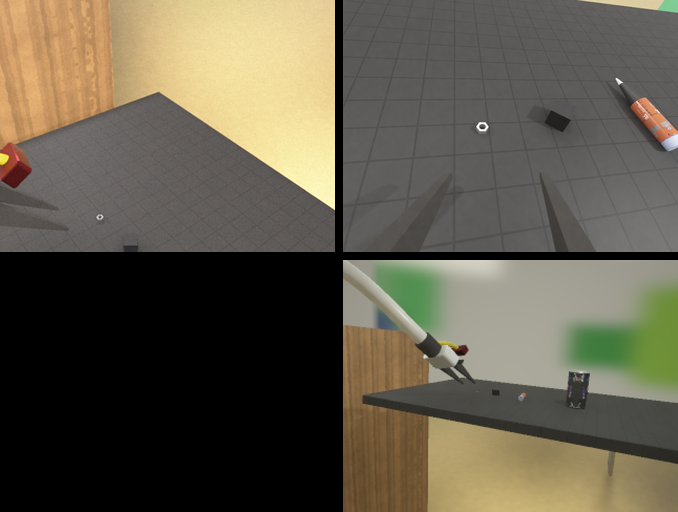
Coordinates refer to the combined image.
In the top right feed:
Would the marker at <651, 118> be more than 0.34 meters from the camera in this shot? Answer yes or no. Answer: No
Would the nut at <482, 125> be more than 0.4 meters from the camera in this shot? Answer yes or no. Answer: No
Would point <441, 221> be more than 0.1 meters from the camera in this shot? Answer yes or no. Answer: Yes
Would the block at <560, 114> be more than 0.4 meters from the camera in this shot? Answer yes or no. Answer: No
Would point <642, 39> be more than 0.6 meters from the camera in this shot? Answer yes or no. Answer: No
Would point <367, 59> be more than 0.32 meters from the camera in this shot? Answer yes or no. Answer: No
